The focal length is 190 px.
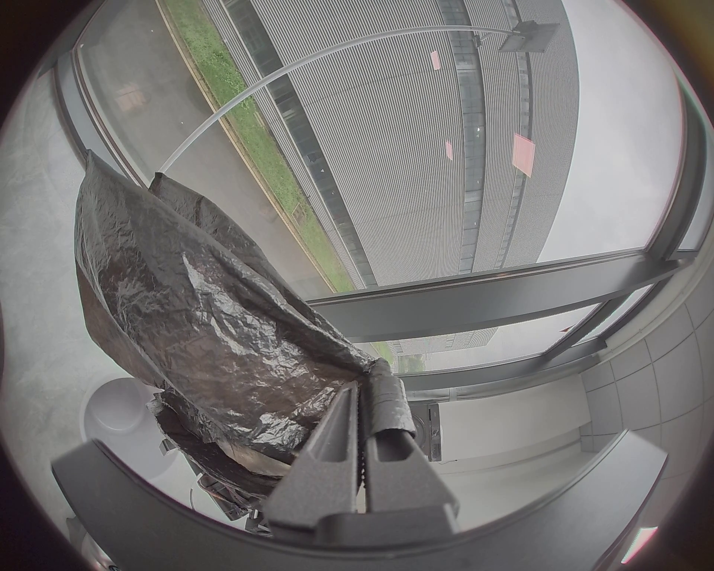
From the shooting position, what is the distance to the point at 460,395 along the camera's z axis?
6.159 feet

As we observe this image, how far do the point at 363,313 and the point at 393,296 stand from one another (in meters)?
0.119

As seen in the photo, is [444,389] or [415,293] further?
[444,389]

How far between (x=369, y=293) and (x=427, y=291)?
20.4 cm

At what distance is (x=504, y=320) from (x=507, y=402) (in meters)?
2.269

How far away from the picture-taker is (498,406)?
177.6cm

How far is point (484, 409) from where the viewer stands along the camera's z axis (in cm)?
178.5

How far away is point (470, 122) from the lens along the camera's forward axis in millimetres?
437

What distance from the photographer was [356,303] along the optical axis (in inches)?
27.24

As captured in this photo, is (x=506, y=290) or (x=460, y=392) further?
(x=460, y=392)

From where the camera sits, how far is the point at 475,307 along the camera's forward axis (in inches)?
22.61

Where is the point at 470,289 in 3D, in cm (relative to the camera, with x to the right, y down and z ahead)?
(39.2, 1.2, 60.6)

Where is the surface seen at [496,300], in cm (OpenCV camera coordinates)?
(47.4, 5.0, 56.6)

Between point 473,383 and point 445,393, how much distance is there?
0.334 metres

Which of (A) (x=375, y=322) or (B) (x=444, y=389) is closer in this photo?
(A) (x=375, y=322)

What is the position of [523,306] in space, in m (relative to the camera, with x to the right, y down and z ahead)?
(0.568, 0.068, 0.531)

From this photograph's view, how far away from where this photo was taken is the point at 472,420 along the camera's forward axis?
1.721 m

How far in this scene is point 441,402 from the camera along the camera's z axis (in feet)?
6.188

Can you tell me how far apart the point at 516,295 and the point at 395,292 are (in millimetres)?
436

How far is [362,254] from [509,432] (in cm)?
263.6

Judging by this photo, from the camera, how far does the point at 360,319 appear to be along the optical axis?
649mm
